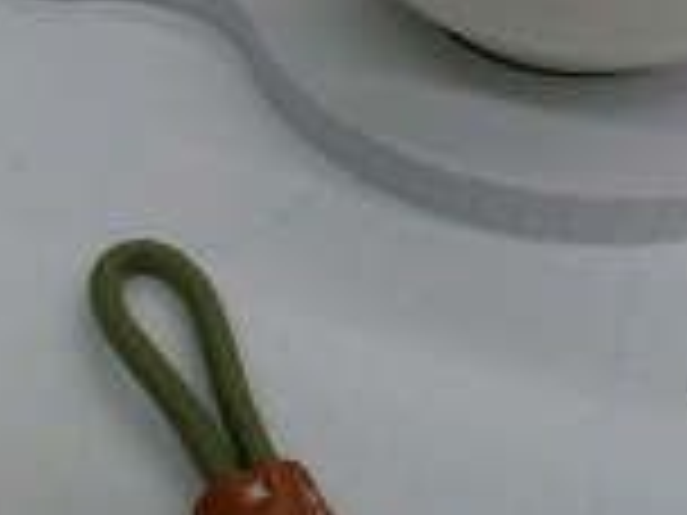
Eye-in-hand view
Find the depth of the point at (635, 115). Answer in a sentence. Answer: The camera is separated from the point at (635, 115) by 25.1 cm.
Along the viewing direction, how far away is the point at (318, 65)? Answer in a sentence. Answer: The distance between the camera and the point at (318, 65) comes out to 25.6 cm.
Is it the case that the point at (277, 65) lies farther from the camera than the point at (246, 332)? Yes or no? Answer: Yes
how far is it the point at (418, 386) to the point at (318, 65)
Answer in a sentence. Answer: The straight-line distance between the point at (418, 386) and the point at (318, 65) is 9.0 cm.
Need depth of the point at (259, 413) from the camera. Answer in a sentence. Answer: The estimated depth of the point at (259, 413) from the camera is 20.6 cm.
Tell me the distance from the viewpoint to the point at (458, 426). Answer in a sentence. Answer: The point at (458, 426) has a depth from the camera of 20.8 cm.
